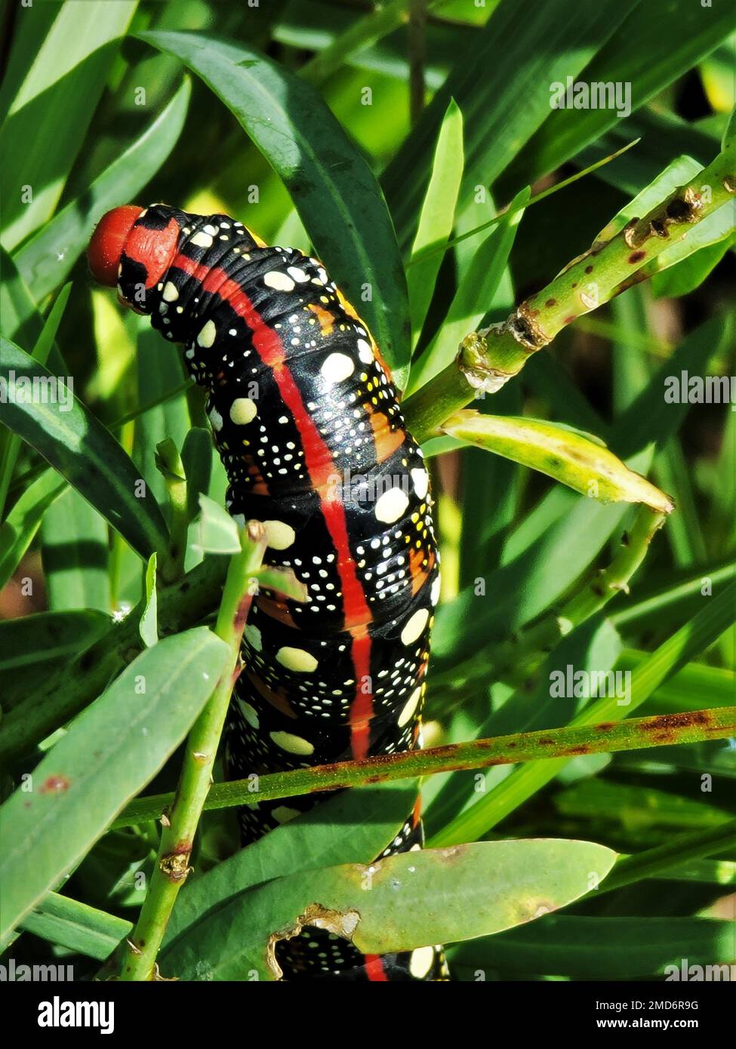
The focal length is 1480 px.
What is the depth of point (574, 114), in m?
0.159
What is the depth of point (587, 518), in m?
0.154
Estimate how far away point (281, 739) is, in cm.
14.2
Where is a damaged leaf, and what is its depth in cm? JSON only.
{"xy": [396, 901], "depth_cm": 11.7}
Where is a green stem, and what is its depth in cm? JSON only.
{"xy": [195, 770], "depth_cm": 10.0}
